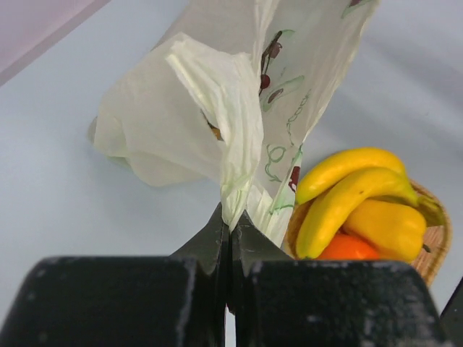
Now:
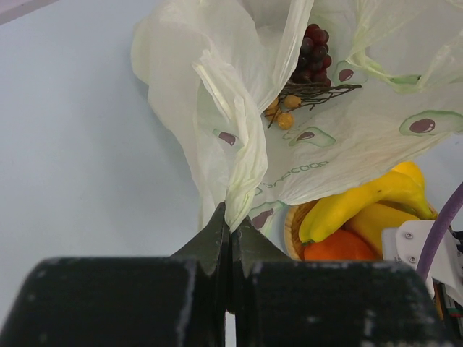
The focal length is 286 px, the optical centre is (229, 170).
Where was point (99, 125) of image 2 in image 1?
[78, 190]
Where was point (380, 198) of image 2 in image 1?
[366, 197]
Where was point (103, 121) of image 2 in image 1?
[82, 184]
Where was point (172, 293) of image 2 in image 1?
on the gripper
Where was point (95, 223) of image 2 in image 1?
hidden
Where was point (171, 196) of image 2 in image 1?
[165, 242]
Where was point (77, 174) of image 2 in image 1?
[68, 244]
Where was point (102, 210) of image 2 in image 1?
hidden
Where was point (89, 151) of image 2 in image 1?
[75, 218]
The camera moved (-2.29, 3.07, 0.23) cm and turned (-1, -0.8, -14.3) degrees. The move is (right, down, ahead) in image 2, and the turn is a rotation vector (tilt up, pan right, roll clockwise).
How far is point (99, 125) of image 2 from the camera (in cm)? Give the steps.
Same point in image 1: (78, 190)
Lens distortion: small
Without the rotation = (78, 190) rotated by (1, 0.8, 14.3) degrees = (83, 148)
Disparity in y = 148 - 125 = 23 px
Pixels from centre = 148 - 170 = -22 px
Depth = (focal length * move down - pixels from centre * move ahead) / disparity = (286 * 3.07 - (-22) * 0.23) / 23 = (878.02 - (-5.06)) / 23 = 883.08 / 23 = 38.4 cm
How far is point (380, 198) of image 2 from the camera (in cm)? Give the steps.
Same point in image 1: (366, 197)
Lens distortion: small
Without the rotation = (366, 197) rotated by (1, 0.8, 14.3) degrees = (360, 226)
Disparity in y = 226 - 198 = 28 px
Pixels from centre = 226 - 170 = 56 px
Depth = (focal length * move down - pixels from centre * move ahead) / disparity = (286 * 3.07 - 56 * 0.23) / 28 = (878.02 - 12.88) / 28 = 865.14 / 28 = 30.9 cm
